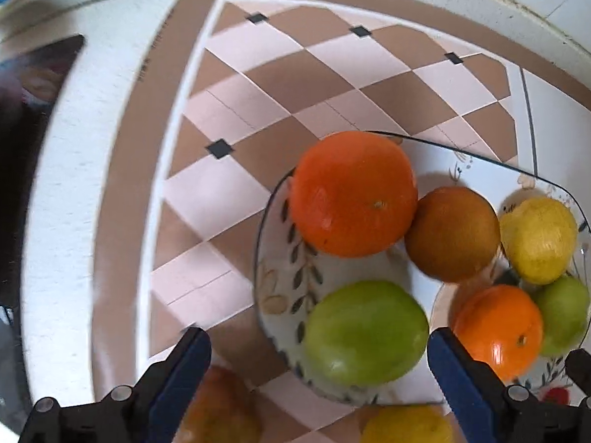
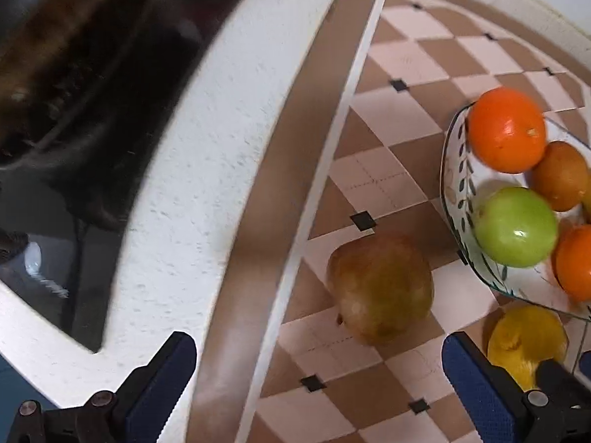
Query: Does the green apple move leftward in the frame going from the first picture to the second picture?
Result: no
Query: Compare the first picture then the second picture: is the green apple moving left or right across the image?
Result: right
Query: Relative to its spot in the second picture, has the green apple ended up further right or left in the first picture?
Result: left
